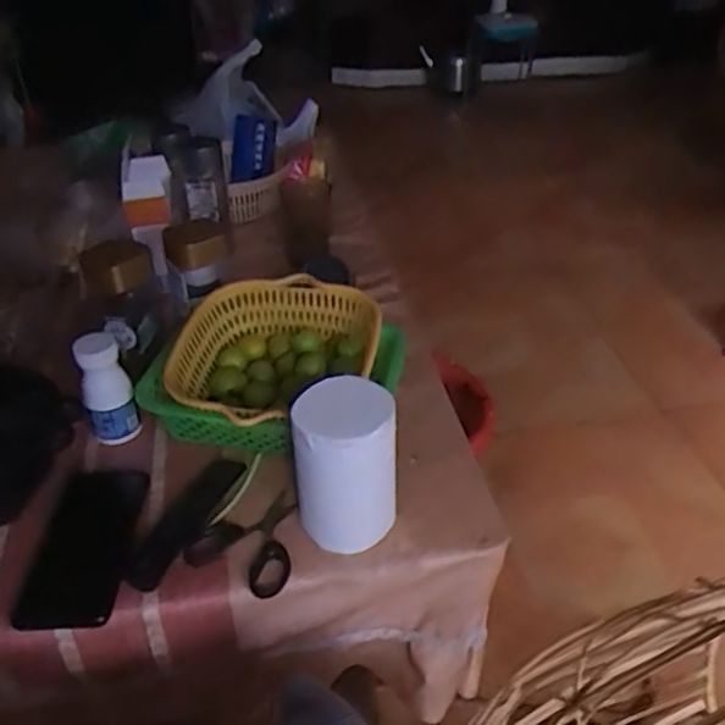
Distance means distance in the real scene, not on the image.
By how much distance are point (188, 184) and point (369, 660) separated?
2.070 ft

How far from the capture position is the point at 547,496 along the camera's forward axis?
119.6cm

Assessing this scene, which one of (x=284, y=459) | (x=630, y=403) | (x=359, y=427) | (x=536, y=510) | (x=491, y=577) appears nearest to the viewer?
(x=359, y=427)

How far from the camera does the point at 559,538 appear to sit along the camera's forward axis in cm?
115.5

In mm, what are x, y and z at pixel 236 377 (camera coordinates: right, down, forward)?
(-130, 16, 733)

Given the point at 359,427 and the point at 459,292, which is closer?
the point at 359,427

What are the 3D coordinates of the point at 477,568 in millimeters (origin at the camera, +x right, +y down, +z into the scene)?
(99, 177, 615)

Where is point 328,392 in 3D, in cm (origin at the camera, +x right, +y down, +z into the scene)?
(-2.7, 2.4, 57.8)

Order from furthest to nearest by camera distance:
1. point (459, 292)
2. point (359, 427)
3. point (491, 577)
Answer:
1. point (459, 292)
2. point (491, 577)
3. point (359, 427)

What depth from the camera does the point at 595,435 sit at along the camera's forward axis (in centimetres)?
136.3

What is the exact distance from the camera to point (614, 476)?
50.13 inches

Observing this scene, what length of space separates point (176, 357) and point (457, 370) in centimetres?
57.3

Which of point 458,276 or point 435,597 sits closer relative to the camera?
point 435,597

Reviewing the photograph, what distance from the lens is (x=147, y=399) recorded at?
0.69 metres

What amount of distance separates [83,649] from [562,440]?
0.96 metres

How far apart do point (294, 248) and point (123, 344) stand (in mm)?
386

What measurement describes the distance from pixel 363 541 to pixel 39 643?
265 millimetres

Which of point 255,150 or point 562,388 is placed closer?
point 255,150

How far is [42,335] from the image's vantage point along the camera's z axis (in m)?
0.86

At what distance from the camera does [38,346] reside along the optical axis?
0.86m

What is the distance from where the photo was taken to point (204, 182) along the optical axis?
3.099 feet

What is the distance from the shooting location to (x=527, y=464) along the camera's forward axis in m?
1.23

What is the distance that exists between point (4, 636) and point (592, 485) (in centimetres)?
96.9
